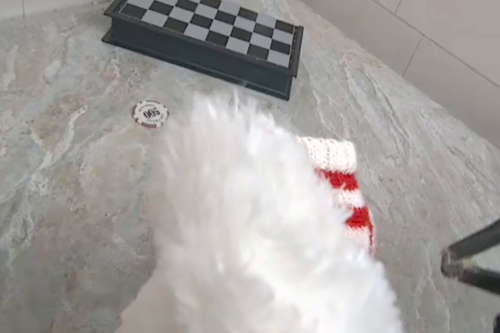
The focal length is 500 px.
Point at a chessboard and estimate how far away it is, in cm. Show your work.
Location: (177, 25)
Endpoints: (112, 3), (297, 63)
Apparent span = sqrt((297 - 112)^2 + (63 - 3)^2) = 194 px
Real span ≈ 24.4 cm
Distance from the camera = focal length * real span / apparent span = 500 * 24.4 / 194 = 62.9 cm
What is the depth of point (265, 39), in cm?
67.5
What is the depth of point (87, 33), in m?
0.63
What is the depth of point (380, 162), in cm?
61.5
